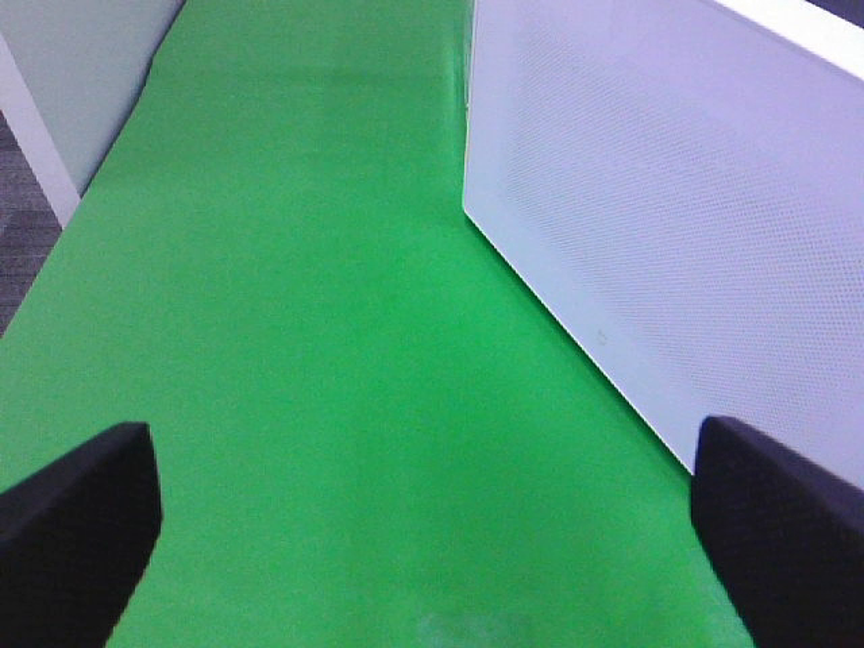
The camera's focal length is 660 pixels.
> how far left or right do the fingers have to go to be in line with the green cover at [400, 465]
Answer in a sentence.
Centering the tool tip on the green cover calls for a sideways translation of 0.014 m to the left.
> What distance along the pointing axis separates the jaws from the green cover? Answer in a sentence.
The remaining forward travel before the fingers are even with the green cover is 0.226 m.
